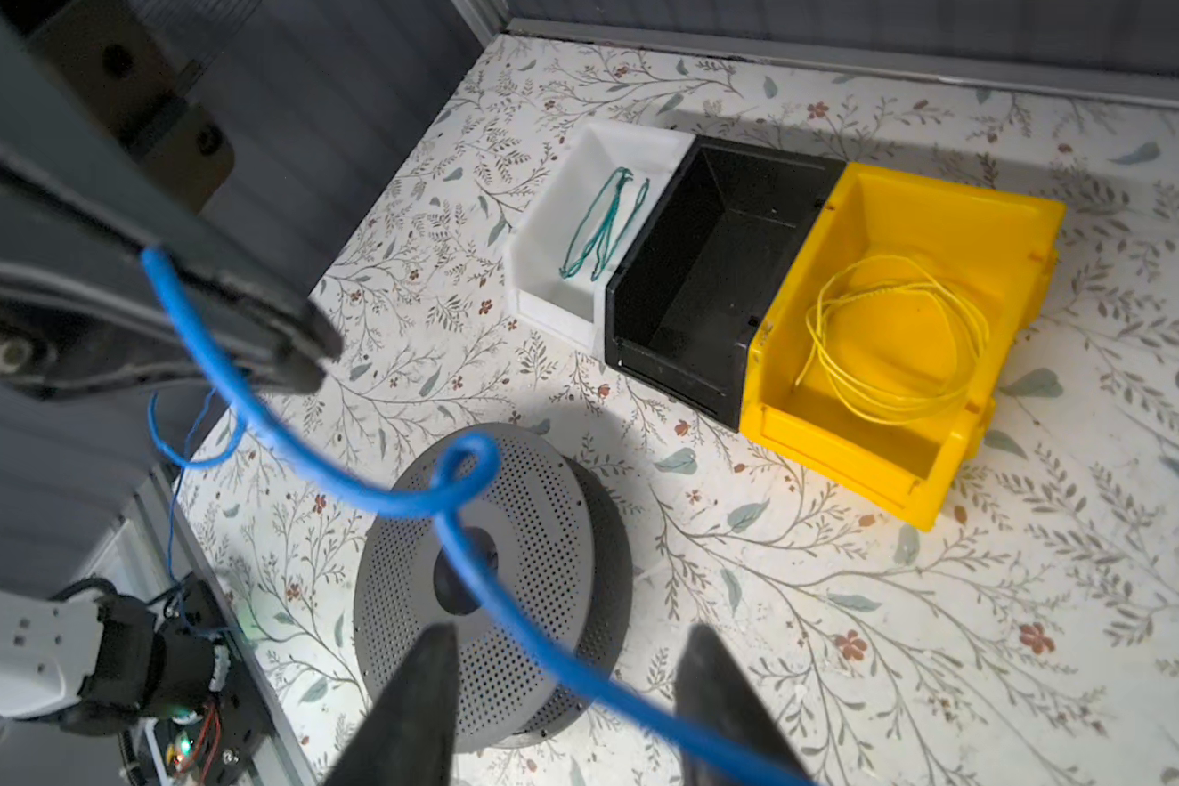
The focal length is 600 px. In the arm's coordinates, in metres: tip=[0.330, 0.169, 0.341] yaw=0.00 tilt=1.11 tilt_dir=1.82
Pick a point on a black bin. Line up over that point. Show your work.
Black bin: pixel (764, 167)
Where the gripper would land: (564, 660)
Gap right in the picture ≈ 0.043 m
Gap up in the picture ≈ 0.325 m
Picture right, in the arm's axes = (cos(yaw), sin(yaw)) = (cos(0.00), sin(0.00)) = (1.000, 0.000)
Picture up, in the arm's axes = (-sin(yaw), cos(yaw)) = (0.000, 1.000)
Move = gap right × picture right + gap up × picture up = 0.043 × (1.000, 0.000) + 0.325 × (0.000, 1.000) = (0.043, 0.325) m
Goal = tip + move = (0.330, 0.169) + (0.043, 0.325) = (0.373, 0.494) m
Length of the move = √(0.043² + 0.325²) = 0.328 m
Lined up already (within 0.02 m)? 0.328 ≥ 0.02, so no
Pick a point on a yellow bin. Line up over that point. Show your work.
Yellow bin: pixel (949, 203)
Where the gripper would land: (564, 660)
Gap right in the picture ≈ 0.140 m
Gap up in the picture ≈ 0.245 m
Picture right, in the arm's axes = (cos(yaw), sin(yaw)) = (cos(0.00), sin(0.00)) = (1.000, 0.000)
Picture up, in the arm's axes = (-sin(yaw), cos(yaw)) = (0.000, 1.000)
Move = gap right × picture right + gap up × picture up = 0.140 × (1.000, 0.000) + 0.245 × (0.000, 1.000) = (0.140, 0.245) m
Goal = tip + move = (0.330, 0.169) + (0.140, 0.245) = (0.470, 0.414) m
Length of the move = √(0.140² + 0.245²) = 0.282 m
Lined up already (within 0.02 m)? 0.282 ≥ 0.02, so no
